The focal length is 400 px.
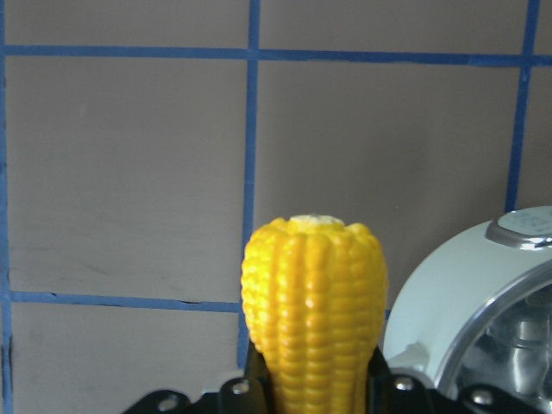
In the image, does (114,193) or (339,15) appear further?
(114,193)

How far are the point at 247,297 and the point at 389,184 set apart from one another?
0.879 feet

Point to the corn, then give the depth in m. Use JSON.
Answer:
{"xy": [315, 301], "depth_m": 0.117}

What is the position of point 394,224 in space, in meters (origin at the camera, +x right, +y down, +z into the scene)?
(0.107, 0.017, 0.371)

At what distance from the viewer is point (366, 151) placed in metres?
0.366

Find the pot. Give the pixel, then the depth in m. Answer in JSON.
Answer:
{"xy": [466, 294], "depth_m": 0.260}

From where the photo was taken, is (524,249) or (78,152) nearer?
(524,249)

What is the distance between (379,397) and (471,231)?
252 millimetres

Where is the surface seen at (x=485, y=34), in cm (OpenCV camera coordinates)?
(18.2, -15.2, 35.2)

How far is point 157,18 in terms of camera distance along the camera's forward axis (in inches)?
14.29

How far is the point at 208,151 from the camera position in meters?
0.373

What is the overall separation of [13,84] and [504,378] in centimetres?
51.2

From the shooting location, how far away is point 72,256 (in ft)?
1.276

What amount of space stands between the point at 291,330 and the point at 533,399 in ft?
1.036

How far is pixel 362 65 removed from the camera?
0.359 meters

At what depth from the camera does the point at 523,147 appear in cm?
35.9

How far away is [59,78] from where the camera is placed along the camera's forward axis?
373 millimetres

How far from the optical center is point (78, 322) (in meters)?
0.395

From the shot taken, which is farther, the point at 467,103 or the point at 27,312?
the point at 27,312
